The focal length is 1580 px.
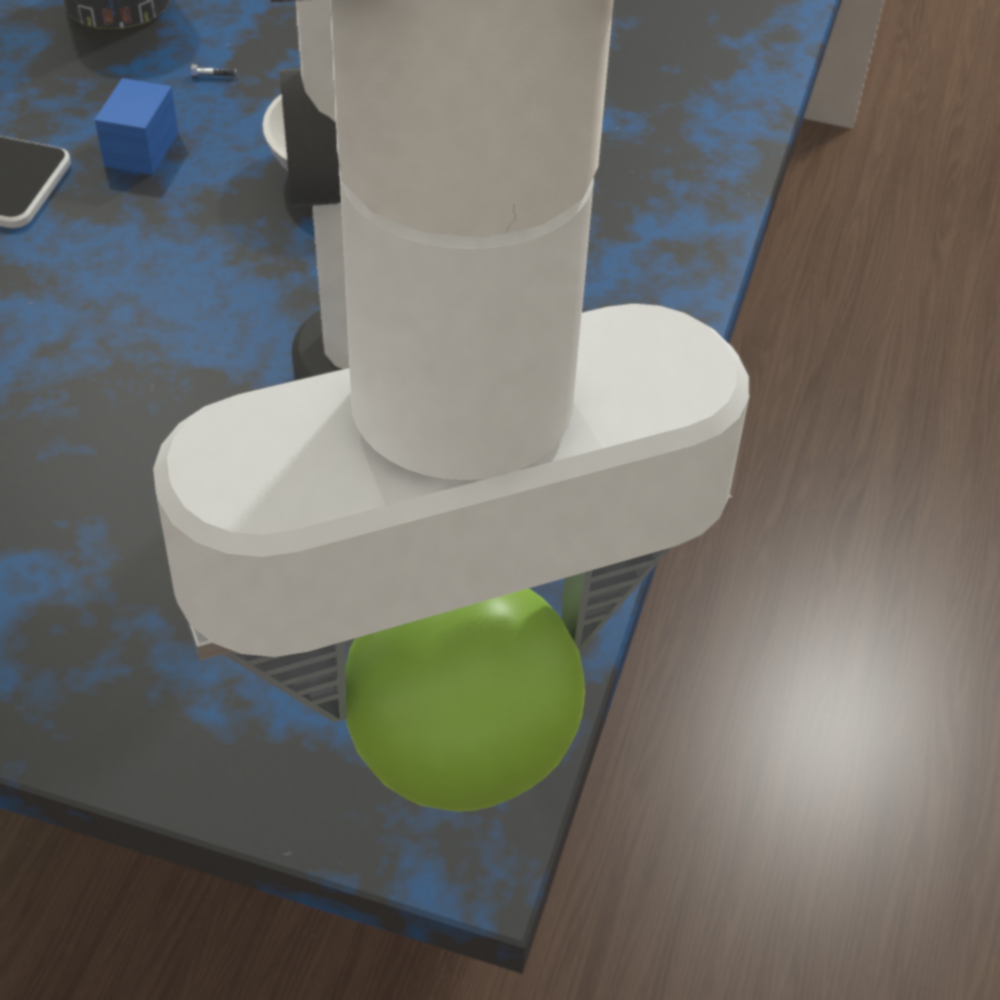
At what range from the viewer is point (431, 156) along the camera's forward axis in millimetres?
269

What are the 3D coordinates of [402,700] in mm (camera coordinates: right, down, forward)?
(-24, 49, 383)

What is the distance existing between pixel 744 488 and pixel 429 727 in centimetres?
131.7

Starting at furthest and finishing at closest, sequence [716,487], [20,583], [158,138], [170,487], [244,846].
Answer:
[158,138], [20,583], [244,846], [716,487], [170,487]

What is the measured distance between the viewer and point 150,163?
99.6 cm

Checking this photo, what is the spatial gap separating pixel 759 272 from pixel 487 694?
157.6cm

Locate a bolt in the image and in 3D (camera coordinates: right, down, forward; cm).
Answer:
[210,72], at (-19.5, -28.8, 106.7)

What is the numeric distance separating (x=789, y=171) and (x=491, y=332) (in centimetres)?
180.4

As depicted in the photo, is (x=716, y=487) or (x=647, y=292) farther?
(x=647, y=292)

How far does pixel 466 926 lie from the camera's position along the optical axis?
2.226ft

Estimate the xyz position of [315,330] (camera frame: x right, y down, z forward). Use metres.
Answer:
(-0.101, -0.093, 0.864)

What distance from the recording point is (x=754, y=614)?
1560mm

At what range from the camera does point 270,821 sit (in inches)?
27.86

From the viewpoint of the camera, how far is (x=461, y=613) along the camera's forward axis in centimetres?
38.8

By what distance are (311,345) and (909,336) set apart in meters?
1.13

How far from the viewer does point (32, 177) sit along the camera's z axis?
984mm

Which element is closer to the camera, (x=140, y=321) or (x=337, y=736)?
(x=337, y=736)

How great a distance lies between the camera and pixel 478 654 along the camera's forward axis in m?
0.38
